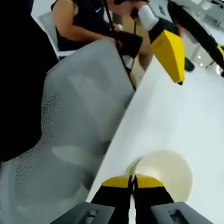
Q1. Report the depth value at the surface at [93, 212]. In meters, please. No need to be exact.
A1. Approx. 0.05 m.

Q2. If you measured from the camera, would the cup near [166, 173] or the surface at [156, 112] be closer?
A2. The cup near [166, 173].

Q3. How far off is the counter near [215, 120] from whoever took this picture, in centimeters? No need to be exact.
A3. Approx. 25 cm.

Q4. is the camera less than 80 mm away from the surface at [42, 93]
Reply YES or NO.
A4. NO.

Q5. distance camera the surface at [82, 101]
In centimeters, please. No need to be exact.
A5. Approx. 22 cm.

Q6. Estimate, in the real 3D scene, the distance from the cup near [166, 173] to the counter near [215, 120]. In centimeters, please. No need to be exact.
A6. Approx. 29 cm.

